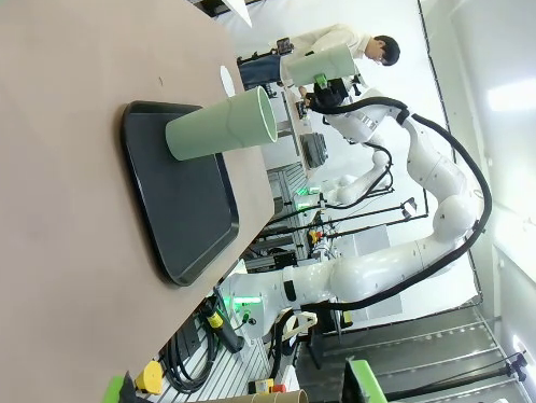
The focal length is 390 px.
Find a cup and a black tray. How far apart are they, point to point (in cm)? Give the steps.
Cup: pixel (240, 123), depth ≈ 52.0 cm
Black tray: pixel (187, 202), depth ≈ 61.9 cm
Offset across the image ≈ 13.1 cm
Depth offset = 61.9 − 52.0 = 9.9 cm
Distance = √(offset across the image² + depth offset²) = √(13.1² + 9.9²) = 16.4 cm
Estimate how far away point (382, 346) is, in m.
3.887
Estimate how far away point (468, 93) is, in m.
3.366
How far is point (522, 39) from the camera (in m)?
2.245
